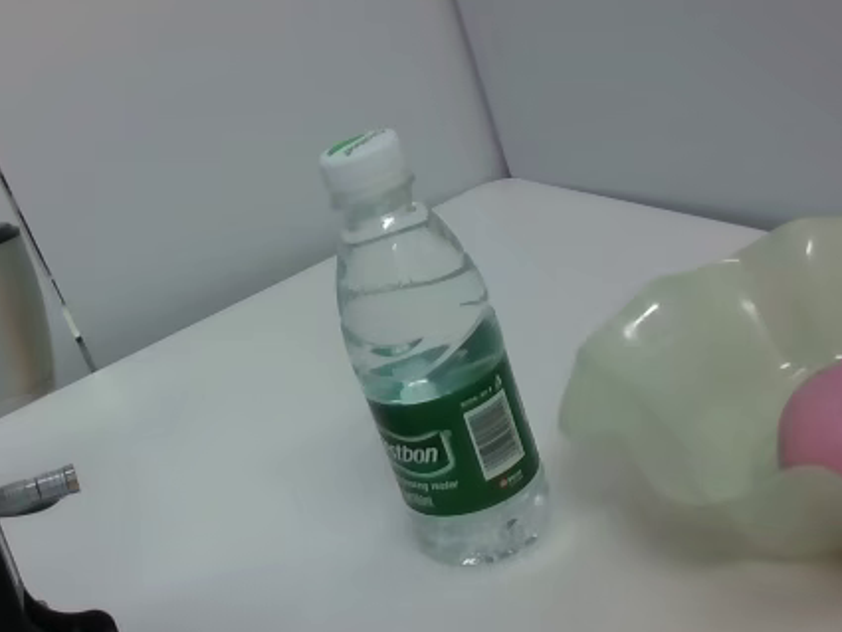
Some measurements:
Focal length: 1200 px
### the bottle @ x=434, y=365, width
5.9 cm, roughly.

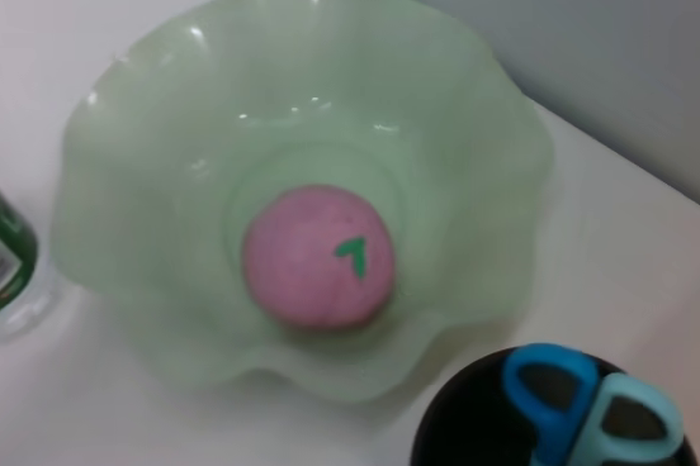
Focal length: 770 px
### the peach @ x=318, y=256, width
6.4 cm, roughly.

